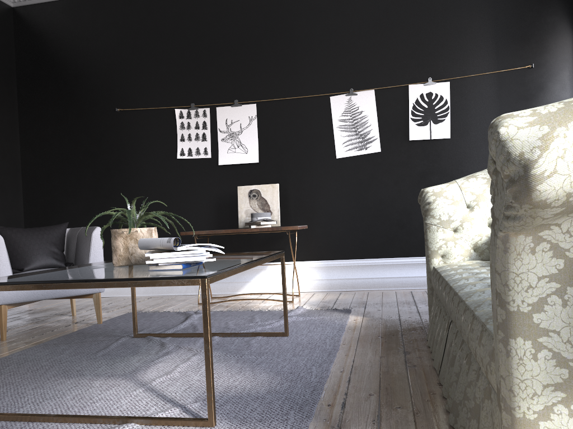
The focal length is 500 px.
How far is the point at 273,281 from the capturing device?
5364 millimetres

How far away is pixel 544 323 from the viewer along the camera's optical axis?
3.51 feet

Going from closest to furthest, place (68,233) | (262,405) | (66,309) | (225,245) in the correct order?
(262,405)
(68,233)
(66,309)
(225,245)

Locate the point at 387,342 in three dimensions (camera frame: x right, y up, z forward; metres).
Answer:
(0.60, -0.71, 2.96)

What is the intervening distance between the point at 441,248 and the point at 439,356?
1.02 meters

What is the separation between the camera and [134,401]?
2.15m

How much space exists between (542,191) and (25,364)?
292 centimetres

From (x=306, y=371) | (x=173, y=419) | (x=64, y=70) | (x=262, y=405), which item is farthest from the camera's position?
(x=64, y=70)

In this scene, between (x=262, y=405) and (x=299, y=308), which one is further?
(x=299, y=308)

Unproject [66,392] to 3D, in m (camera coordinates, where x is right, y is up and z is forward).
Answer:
(-1.03, -0.79, 2.32)

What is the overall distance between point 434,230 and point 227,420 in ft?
6.41

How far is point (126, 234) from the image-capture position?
7.65 ft

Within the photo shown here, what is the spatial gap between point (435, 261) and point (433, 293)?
210mm

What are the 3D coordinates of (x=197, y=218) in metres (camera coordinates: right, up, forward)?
(-0.99, 0.06, 5.55)

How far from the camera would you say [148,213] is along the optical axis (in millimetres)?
2483

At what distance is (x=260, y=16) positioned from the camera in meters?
5.39

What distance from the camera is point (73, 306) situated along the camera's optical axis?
14.8 ft

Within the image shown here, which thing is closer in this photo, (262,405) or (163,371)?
(262,405)

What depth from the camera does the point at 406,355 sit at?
8.73ft

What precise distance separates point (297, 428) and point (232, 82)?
4.38 m

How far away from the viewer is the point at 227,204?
5.48 metres

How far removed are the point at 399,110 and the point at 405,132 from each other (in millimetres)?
235
